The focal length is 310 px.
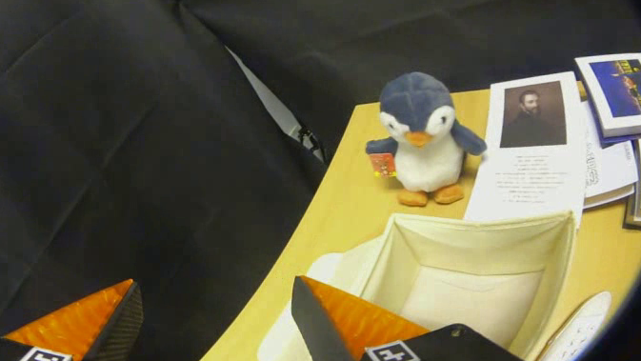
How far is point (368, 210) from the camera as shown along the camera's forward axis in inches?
23.26

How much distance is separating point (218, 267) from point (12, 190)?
0.654 metres

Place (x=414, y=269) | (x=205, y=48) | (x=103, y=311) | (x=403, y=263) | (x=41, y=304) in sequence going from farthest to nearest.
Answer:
(x=205, y=48) → (x=41, y=304) → (x=414, y=269) → (x=403, y=263) → (x=103, y=311)

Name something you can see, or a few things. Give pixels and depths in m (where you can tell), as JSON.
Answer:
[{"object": "storage box", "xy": [534, 253]}, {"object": "wooden table", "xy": [349, 206], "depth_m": 0.623}, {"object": "black cloth wall", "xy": [6, 120], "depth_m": 0.413}]

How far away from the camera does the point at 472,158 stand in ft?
1.691

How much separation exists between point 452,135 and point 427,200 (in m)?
0.147

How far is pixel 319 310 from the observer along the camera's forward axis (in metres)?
0.122

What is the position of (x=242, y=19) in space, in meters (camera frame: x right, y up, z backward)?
(-0.190, 0.526, -0.763)

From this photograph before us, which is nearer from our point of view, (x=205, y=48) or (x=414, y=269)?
(x=414, y=269)

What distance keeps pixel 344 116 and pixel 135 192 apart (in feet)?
2.253

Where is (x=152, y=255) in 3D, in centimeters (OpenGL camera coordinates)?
(-43.9, -24.7, -74.0)

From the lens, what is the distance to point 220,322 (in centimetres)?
92.9

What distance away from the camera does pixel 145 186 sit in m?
0.716

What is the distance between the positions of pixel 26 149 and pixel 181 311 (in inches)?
27.61

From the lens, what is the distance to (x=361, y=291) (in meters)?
0.298

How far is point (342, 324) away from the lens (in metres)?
0.108

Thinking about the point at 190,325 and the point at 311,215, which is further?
the point at 190,325

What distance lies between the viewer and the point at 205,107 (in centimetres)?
83.1
